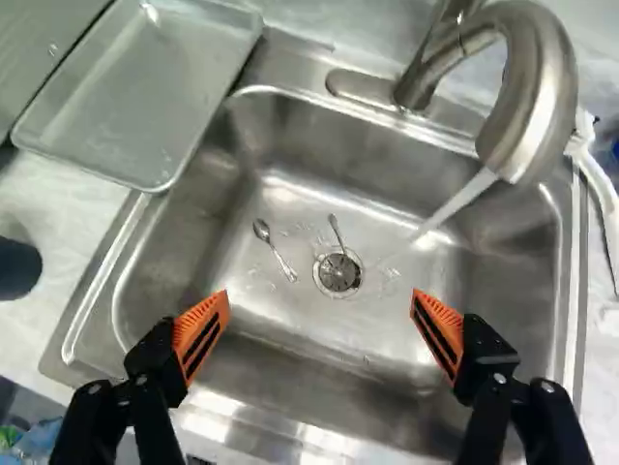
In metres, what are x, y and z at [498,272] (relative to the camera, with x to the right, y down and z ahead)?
(0.299, 0.050, 0.373)

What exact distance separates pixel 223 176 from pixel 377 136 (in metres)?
0.250

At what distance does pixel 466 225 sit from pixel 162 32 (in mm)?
602

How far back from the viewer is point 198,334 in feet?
0.442

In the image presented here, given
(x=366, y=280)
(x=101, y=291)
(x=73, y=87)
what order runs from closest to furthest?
(x=101, y=291) → (x=73, y=87) → (x=366, y=280)

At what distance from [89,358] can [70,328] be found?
40 millimetres

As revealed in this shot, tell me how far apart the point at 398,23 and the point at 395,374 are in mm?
570

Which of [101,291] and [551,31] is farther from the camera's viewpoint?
[101,291]

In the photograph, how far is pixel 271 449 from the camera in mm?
232

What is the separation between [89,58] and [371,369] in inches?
26.04

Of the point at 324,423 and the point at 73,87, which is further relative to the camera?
the point at 73,87

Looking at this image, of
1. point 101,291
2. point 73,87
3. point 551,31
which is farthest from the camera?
point 73,87

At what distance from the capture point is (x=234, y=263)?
18.19 inches

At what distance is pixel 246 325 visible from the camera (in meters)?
0.441

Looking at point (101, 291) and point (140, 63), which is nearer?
point (101, 291)

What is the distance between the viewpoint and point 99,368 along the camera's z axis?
0.236 metres

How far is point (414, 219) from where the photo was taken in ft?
1.567

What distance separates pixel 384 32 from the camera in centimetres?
32.6

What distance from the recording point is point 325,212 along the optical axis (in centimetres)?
49.4

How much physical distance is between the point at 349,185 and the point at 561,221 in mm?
329

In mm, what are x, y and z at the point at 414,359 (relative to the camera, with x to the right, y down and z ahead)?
(187, 227, 440)

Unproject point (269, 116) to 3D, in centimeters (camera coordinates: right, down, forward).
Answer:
(-7.8, -20.3, 36.7)

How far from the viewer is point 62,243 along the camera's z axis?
25.9 cm
